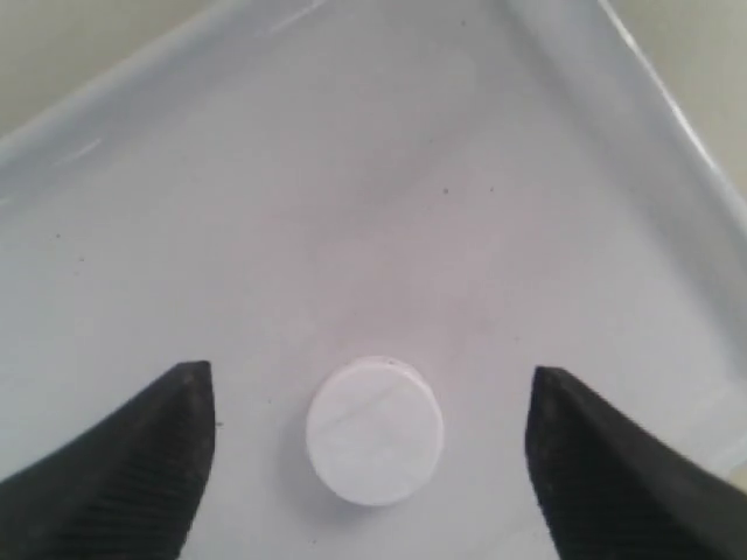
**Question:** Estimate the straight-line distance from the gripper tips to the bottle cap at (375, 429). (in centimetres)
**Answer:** Approximately 4.5 cm.

